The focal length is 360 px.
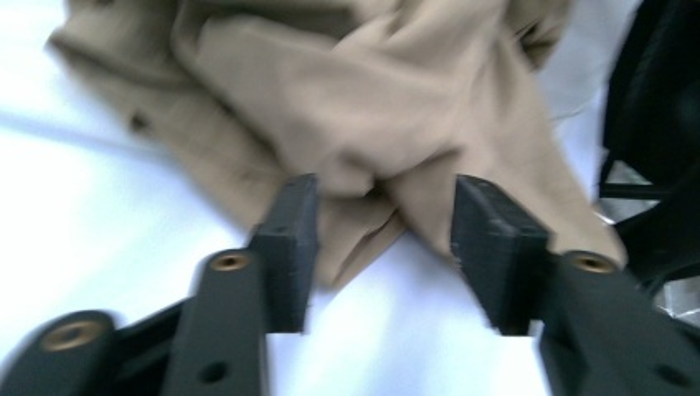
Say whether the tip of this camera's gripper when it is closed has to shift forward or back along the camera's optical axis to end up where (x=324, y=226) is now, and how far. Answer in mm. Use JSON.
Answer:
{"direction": "forward", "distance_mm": 52}

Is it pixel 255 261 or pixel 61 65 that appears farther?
pixel 61 65

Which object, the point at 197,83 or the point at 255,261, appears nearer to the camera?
the point at 255,261

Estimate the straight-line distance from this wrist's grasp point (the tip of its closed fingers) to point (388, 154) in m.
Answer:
0.031

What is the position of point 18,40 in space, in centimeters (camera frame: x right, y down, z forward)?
(-14.9, -7.1, 16.1)

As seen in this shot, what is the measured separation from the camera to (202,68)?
0.496 ft

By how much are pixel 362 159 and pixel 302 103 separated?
0.103ft

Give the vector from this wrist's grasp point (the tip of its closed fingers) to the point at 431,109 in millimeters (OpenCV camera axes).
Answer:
(22, -37, 28)

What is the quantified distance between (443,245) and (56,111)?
18.0cm

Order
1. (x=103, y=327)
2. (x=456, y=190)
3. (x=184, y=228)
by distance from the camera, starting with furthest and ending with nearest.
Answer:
(x=184, y=228) > (x=456, y=190) > (x=103, y=327)

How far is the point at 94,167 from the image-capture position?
0.146 meters

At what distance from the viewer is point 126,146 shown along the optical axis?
0.508 ft

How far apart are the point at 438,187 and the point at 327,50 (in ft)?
0.246

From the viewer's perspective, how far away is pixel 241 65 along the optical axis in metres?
0.145

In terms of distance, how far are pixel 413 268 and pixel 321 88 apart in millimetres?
95

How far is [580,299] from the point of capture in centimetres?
6.3

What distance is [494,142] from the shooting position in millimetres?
177

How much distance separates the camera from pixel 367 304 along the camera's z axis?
0.519ft

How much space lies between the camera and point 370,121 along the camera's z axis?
0.431 ft

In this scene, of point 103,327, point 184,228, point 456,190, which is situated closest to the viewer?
point 103,327

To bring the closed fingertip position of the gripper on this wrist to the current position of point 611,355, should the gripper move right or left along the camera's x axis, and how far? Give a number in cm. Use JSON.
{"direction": "right", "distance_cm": 2.9}

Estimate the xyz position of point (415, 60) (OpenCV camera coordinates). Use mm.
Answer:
(26, -56, 144)

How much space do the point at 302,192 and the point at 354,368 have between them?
0.087m

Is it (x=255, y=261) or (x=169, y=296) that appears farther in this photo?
(x=169, y=296)

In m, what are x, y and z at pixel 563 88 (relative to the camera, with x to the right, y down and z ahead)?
(0.168, -0.087, 0.280)

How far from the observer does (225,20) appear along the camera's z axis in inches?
5.67
